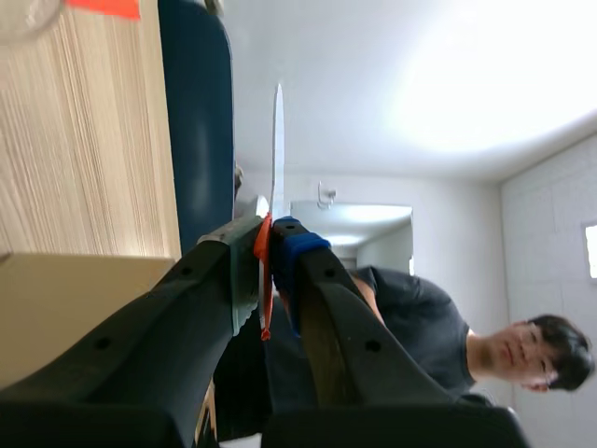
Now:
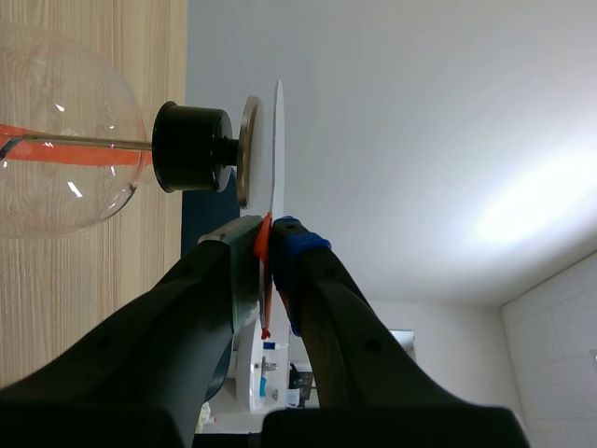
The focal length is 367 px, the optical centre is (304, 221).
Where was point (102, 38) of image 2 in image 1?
out of view
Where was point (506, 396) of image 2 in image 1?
[492, 268]
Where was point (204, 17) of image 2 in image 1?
out of view
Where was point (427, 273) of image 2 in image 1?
[430, 150]
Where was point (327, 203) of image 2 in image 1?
[329, 72]
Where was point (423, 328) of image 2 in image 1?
[421, 204]
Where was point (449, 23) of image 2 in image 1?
out of view
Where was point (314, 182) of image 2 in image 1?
[314, 48]
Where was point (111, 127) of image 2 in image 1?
out of view
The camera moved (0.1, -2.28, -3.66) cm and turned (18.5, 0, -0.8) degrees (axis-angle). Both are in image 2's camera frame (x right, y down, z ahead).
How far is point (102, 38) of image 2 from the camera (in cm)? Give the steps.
In image 1: out of view, so can't triangulate
Depth ≈ 30.3 cm
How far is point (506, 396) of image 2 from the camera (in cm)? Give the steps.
In image 1: (492, 268)
Lens distortion: small
With the camera's turn undone = (492, 268) rotated by (-18.5, 0, 0.8) degrees = (510, 401)
Parallax in y = 401 − 396 = 5 px, too small to triangulate
Depth ≈ 249.5 cm
